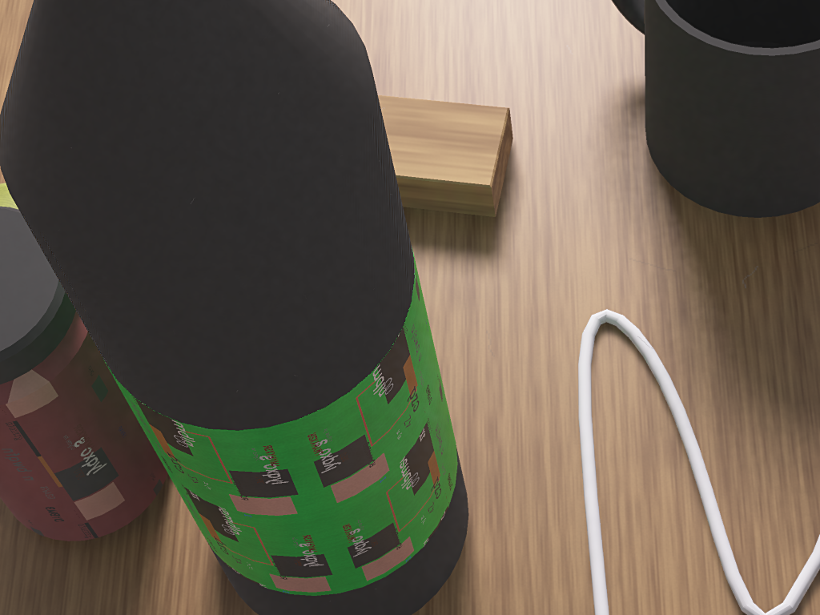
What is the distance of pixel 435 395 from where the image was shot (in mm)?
497

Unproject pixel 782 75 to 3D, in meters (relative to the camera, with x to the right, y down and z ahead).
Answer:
(0.122, -0.076, 0.561)

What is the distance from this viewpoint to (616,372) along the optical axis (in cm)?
60.7

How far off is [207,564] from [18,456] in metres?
0.086

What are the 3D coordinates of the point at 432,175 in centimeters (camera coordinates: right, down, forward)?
(0.8, -4.9, 63.5)

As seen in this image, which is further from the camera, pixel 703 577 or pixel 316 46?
pixel 703 577

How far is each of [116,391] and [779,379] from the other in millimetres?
229

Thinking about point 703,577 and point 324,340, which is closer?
point 324,340

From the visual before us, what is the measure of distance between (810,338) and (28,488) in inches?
10.78

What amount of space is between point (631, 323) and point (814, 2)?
141 mm

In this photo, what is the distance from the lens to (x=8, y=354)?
1.618 feet

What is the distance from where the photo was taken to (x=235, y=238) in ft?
1.208

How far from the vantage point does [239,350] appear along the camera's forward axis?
15.83 inches

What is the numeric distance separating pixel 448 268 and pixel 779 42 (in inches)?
6.28

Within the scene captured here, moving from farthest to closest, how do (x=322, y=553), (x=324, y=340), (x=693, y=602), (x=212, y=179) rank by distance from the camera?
(x=693, y=602), (x=322, y=553), (x=324, y=340), (x=212, y=179)

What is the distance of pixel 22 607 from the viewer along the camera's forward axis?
0.588 m

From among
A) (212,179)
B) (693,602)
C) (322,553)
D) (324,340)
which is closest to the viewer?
(212,179)

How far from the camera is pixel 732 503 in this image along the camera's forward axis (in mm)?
576

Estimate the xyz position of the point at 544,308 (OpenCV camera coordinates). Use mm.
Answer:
(49, 0, 624)

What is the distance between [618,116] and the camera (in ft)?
2.177

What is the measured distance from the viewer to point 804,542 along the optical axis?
0.566m

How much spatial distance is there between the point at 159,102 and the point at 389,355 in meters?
0.118
